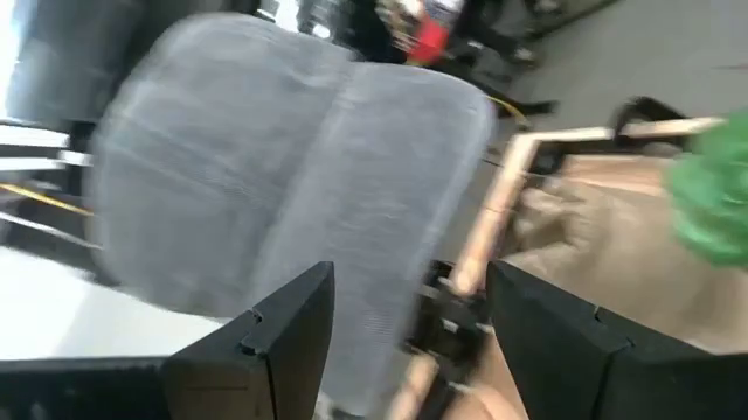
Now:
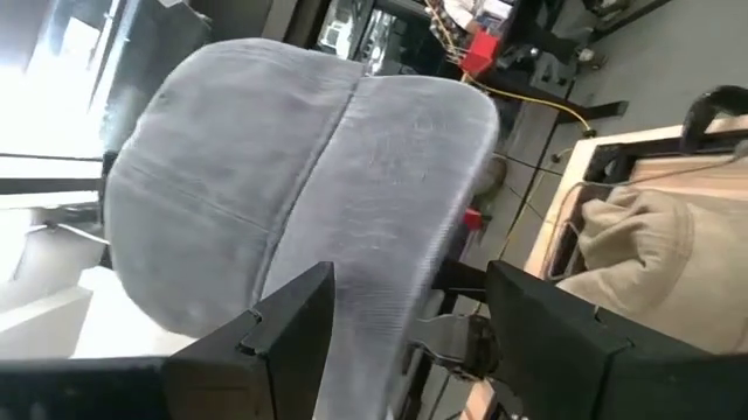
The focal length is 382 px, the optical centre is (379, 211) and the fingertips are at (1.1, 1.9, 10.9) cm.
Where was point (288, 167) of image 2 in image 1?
[289, 143]
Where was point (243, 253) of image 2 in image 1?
[245, 223]
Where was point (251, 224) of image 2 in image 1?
[254, 195]
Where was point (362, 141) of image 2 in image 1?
[363, 123]
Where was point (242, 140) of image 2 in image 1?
[246, 115]
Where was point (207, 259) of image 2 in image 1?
[208, 228]
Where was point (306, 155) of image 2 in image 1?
[306, 133]
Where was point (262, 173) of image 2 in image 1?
[265, 147]
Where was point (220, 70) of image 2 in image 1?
[218, 45]
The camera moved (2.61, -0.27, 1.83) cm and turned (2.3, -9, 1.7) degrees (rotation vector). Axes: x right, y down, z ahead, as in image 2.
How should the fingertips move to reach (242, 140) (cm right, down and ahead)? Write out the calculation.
In image 1: (246, 115)
Lens distortion: small
Corrected for the turn = (246, 115) rotated by (-2.3, 9, -1.7) degrees = (309, 138)
Disparity in x = 309 - 242 = 67 px
Pixels from centre = 309 - 379 = -70 px
Depth = (focal length × move right - pixels from centre × move ahead) / disparity = (382 × 2.61 - (-70) × 1.83) / 67 = (997.02 - (-128.1)) / 67 = 1125.12 / 67 = 16.8 cm
Right of the camera = (x - centre x) × depth / focal length = (242 - 379) × 16.8 / 382 = -6.0 cm
Down from the camera = (y - centre y) × depth / focal length = (140 - 211) × 16.8 / 382 = -3.1 cm
Offset = (right, down, depth) - fingertips = (-6.0, -3.1, 16.8) - (1.1, 1.9, 10.9) = (-7.1, -5.0, 5.9) cm
Between the fingers? no
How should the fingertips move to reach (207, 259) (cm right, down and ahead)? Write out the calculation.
In image 1: (208, 228)
Lens distortion: small
Corrected for the turn = (208, 228) rotated by (-2.3, 9, -1.7) degrees = (276, 246)
Disparity in x = 276 - 207 = 69 px
Pixels from centre = 276 - 379 = -103 px
Depth = (focal length × move right - pixels from centre × move ahead) / disparity = (382 × 2.61 - (-103) × 1.83) / 69 = (997.02 - (-188.49)) / 69 = 1185.51 / 69 = 17.2 cm
Right of the camera = (x - centre x) × depth / focal length = (207 - 379) × 17.2 / 382 = -7.7 cm
Down from the camera = (y - centre y) × depth / focal length = (259 - 211) × 17.2 / 382 = 2.2 cm
Offset = (right, down, depth) - fingertips = (-7.7, 2.2, 17.2) - (1.1, 1.9, 10.9) = (-8.8, 0.3, 6.3) cm
Between the fingers? no
